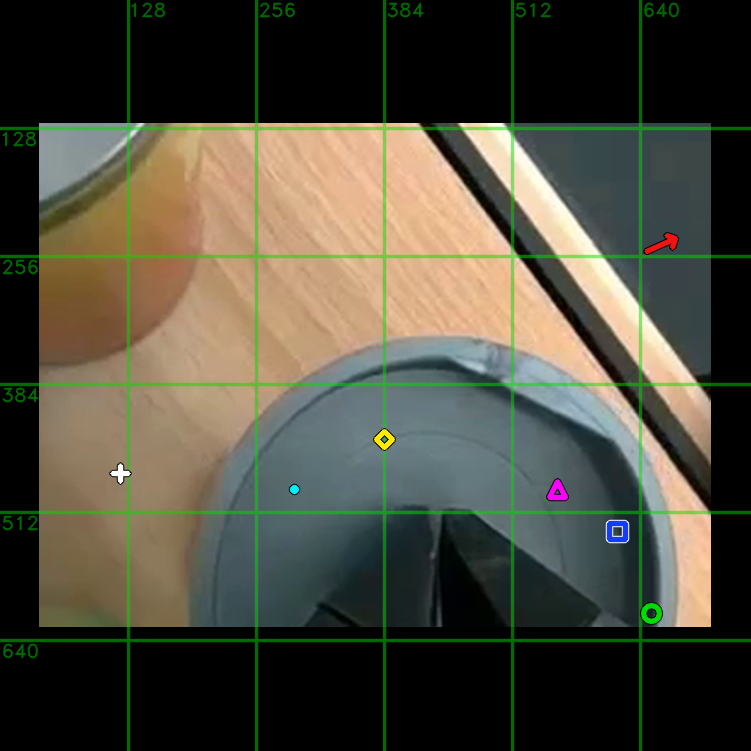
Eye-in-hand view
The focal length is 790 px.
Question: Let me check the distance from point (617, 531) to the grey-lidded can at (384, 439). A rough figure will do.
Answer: 37 mm

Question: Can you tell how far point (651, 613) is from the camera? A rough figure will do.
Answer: 112 mm

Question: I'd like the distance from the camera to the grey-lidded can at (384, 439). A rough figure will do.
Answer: 110 mm

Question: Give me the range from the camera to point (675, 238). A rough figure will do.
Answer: 1249 mm

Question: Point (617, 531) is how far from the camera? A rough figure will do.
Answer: 115 mm

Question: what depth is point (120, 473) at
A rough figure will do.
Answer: 172 mm

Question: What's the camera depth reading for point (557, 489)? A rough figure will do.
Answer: 114 mm

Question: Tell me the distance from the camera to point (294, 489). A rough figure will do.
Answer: 107 mm

